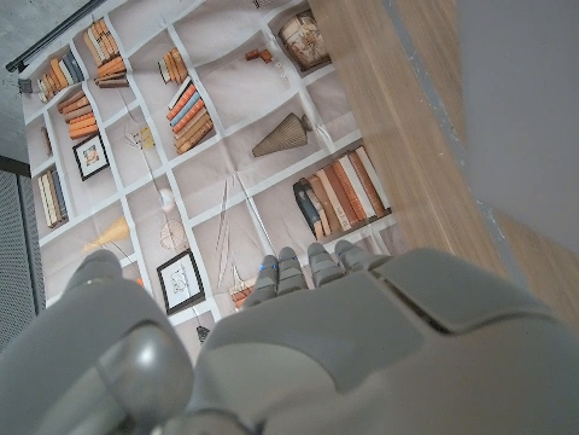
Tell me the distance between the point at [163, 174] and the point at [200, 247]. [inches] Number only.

7.7

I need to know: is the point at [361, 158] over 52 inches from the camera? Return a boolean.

False

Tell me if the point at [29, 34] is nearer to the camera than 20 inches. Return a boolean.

False

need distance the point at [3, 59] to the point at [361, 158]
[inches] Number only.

48.8

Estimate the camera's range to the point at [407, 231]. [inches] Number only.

19.6

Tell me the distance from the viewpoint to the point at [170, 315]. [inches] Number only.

21.5

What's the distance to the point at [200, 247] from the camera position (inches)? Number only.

22.4

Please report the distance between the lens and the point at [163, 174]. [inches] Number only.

24.2

